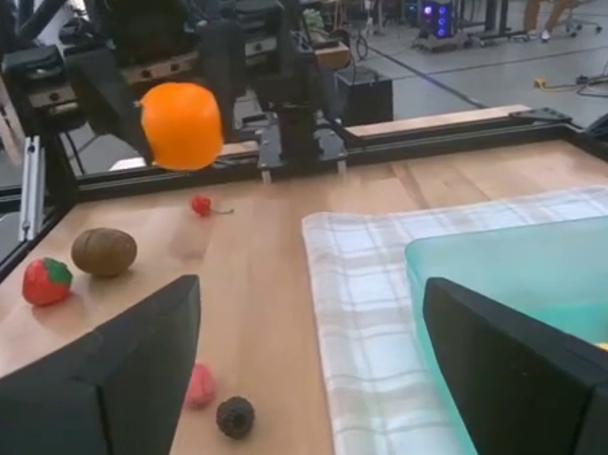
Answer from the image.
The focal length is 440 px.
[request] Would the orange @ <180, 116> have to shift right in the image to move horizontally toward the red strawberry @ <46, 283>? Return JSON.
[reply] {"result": "no"}
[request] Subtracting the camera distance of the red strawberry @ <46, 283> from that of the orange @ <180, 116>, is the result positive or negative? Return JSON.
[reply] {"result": "negative"}
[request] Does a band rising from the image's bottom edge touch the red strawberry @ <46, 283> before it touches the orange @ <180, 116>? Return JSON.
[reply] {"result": "yes"}
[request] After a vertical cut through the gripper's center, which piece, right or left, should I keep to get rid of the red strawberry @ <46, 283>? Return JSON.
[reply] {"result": "right"}
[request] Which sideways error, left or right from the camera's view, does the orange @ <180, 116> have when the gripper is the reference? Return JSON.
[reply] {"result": "left"}
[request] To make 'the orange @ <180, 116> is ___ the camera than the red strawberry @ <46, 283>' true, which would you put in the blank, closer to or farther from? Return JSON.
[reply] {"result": "closer to"}
